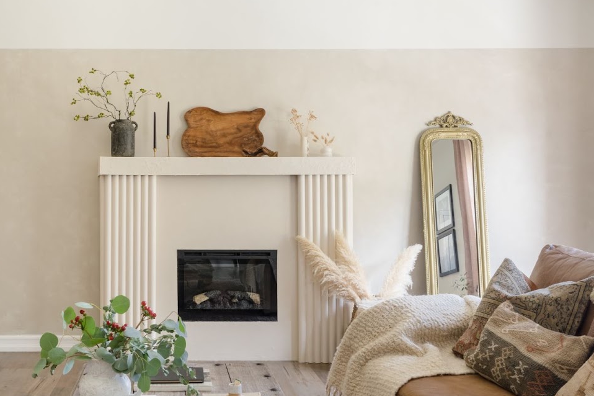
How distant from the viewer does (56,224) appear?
14.7 ft

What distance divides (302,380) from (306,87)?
6.27 ft

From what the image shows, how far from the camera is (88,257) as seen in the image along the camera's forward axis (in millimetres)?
4508

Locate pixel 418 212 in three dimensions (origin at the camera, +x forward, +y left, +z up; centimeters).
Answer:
(477, -81, -10)

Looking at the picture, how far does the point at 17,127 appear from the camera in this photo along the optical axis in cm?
445

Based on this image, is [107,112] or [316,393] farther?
[107,112]

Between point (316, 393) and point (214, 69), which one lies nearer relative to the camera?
point (316, 393)

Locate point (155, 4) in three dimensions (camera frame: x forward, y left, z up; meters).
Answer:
(4.55, 0.95, 1.30)

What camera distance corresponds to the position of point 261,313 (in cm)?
446

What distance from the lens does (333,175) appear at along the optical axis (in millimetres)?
4467

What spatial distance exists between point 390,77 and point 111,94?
1.89 metres

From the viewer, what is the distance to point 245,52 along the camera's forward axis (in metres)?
4.61

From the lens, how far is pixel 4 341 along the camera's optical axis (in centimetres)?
443

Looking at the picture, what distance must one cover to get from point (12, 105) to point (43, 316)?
56.0 inches

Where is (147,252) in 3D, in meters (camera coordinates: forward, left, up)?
(4.35, 0.95, -0.35)

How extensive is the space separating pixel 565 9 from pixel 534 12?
8.5 inches

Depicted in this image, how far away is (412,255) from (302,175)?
0.88 meters

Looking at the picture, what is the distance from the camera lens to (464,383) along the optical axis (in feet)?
8.02

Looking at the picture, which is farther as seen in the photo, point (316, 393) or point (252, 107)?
point (252, 107)

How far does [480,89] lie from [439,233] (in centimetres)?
102

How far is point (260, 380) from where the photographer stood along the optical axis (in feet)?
8.51
